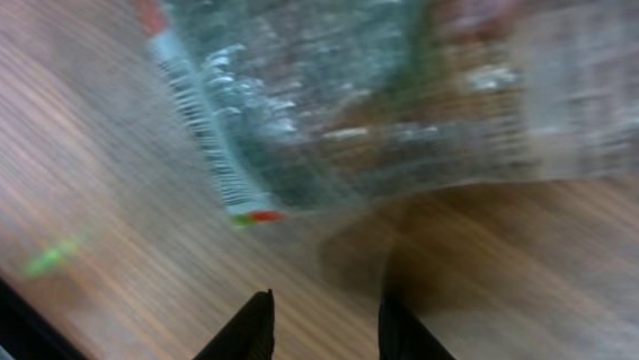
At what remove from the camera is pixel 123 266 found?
16.4 cm

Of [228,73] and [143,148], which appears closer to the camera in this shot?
[228,73]

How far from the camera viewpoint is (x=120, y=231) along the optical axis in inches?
5.94

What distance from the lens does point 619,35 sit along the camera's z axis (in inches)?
1.99

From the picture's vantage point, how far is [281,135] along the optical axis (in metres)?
0.07

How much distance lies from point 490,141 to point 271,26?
43 mm

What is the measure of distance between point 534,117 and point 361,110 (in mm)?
29

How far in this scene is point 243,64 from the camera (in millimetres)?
66

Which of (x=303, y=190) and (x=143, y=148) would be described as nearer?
(x=303, y=190)

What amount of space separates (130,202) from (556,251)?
0.440ft

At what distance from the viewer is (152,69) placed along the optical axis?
3.91 inches

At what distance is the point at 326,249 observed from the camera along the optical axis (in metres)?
0.10

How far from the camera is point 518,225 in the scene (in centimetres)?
7.0

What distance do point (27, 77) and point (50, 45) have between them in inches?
1.00

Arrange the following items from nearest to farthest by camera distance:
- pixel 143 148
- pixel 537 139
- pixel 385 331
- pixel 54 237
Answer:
pixel 537 139
pixel 385 331
pixel 143 148
pixel 54 237

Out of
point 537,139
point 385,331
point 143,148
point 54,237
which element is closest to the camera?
point 537,139

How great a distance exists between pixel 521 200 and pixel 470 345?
4.2cm

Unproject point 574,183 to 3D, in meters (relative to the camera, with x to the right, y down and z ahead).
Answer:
(0.044, 0.001, 0.062)

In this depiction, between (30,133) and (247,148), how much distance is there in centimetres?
13.0

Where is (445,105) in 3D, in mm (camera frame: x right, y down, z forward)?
(21, -12, 61)

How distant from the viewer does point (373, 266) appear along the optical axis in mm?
92

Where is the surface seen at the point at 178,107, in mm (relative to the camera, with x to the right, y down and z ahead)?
(-39, -20, 101)

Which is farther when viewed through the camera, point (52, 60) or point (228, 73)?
point (52, 60)
